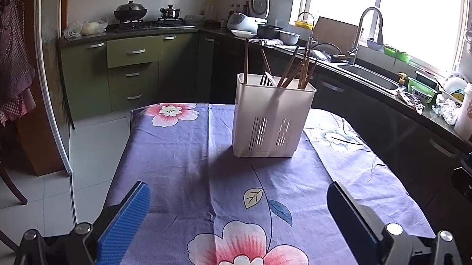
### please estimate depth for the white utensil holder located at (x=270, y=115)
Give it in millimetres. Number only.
393

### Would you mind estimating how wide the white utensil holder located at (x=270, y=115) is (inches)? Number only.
5.5

